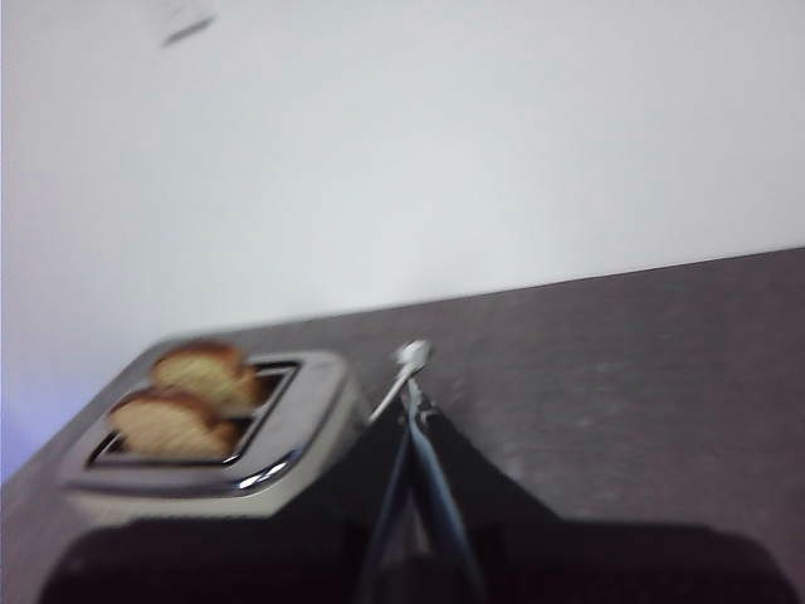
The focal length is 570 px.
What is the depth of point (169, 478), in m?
0.420
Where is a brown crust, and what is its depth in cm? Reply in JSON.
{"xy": [177, 397], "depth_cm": 44.4}
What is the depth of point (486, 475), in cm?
9.2
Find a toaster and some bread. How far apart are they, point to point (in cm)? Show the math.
Toaster: pixel (311, 414), depth ≈ 43.1 cm
Bread: pixel (164, 422), depth ≈ 44.5 cm
Gap across the image ≈ 11.8 cm
Depth gap = 44.5 - 43.1 = 1.4 cm
Distance = sqrt(gap across the image^2 + depth gap^2) = sqrt(11.8^2 + 1.4^2) = 11.9 cm
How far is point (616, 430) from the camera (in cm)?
55.0
